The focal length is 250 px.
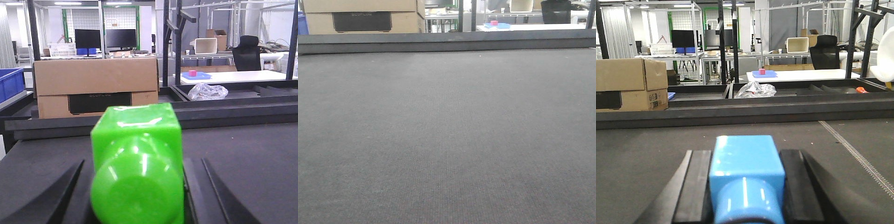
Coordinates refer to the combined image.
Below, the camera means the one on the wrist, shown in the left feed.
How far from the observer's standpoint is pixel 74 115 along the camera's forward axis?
0.944m

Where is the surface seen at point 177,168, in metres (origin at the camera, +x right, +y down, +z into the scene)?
(0.010, 0.019, 0.089)

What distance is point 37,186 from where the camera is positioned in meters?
0.646

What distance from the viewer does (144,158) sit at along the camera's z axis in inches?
3.30

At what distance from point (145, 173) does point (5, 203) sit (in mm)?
636

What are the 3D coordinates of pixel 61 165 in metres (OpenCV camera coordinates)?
(-0.262, 0.158, 0.750)

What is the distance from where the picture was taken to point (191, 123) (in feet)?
3.329

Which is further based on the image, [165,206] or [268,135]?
[268,135]

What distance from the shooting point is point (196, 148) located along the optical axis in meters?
0.855

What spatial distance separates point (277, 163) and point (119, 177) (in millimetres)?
781

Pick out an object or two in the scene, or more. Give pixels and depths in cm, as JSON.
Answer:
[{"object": "cardboard box", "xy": [96, 87], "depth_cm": 93.2}, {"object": "glossy green block", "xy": [136, 140], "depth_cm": 9.0}, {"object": "belt", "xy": [246, 155], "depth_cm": 79.8}, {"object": "crumpled plastic bag", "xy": [208, 91], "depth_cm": 175.4}, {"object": "blue bin", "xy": [2, 83], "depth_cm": 144.9}]

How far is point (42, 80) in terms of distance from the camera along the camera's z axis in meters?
0.898

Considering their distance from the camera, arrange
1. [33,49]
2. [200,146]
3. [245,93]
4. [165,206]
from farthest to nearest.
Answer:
[245,93] → [33,49] → [200,146] → [165,206]

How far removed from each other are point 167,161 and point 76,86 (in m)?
0.884

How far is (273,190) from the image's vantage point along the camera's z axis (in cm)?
62.4

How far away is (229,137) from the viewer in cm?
93.4

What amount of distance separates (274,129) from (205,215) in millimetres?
1038

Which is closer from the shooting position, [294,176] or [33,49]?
[294,176]
